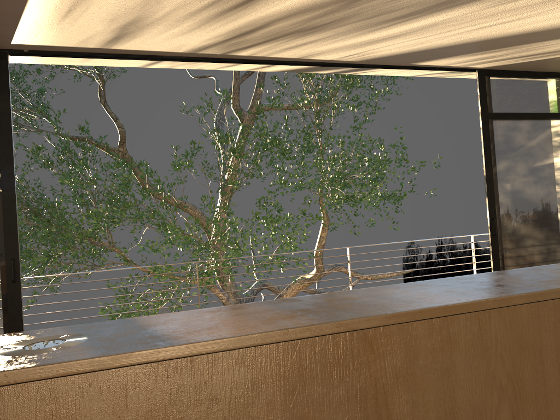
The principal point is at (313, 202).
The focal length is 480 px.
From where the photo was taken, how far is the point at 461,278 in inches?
50.2

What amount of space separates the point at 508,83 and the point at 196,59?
3079 mm

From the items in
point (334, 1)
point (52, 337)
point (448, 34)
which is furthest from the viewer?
point (448, 34)

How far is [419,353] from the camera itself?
92 cm

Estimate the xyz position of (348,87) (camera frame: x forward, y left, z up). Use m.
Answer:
(8.78, -0.62, 2.09)

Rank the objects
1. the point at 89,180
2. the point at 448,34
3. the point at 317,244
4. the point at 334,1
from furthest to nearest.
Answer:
the point at 317,244 → the point at 89,180 → the point at 448,34 → the point at 334,1

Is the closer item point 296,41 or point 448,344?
point 448,344

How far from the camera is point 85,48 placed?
3.47 meters

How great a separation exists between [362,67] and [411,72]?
813 millimetres

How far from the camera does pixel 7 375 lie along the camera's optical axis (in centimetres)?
70

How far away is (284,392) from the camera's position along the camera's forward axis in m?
0.83

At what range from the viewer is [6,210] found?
3412mm

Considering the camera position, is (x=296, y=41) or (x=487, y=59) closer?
(x=296, y=41)

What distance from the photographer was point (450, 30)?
3091mm

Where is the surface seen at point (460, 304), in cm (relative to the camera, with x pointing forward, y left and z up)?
(95, -29, -20)

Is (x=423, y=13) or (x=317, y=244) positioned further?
(x=317, y=244)

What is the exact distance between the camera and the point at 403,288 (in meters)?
1.17

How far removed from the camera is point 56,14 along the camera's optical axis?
2.57 meters

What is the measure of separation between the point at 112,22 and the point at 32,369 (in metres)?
2.52

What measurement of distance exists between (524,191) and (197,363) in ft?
15.5

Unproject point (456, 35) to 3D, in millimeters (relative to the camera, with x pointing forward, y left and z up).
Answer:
(3222, -955, 1116)

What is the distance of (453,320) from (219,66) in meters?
3.97

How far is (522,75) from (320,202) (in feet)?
18.4
